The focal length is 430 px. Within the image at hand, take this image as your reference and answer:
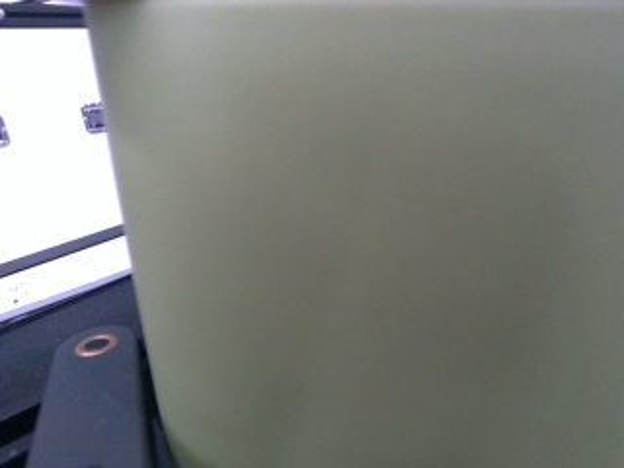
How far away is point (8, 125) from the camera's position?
1.395 meters

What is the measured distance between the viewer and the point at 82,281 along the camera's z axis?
1651 millimetres

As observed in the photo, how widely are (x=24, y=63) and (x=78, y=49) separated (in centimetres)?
17.6

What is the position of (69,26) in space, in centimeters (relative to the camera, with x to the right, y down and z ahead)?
(-46.7, -40.1, 83.8)

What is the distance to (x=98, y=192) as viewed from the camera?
1592 mm

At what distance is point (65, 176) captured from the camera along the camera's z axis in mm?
1519

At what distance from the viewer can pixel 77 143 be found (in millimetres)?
1527

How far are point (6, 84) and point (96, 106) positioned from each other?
25.8 centimetres

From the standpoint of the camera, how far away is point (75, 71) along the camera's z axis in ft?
4.898

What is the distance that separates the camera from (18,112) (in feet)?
4.607

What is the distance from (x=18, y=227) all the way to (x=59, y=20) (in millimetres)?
901

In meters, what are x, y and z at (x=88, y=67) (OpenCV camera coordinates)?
(-0.779, -0.584, 1.518)

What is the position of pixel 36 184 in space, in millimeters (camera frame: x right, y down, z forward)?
(-924, -167, 1467)

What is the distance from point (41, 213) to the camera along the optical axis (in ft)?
4.914

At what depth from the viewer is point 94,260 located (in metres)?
1.656
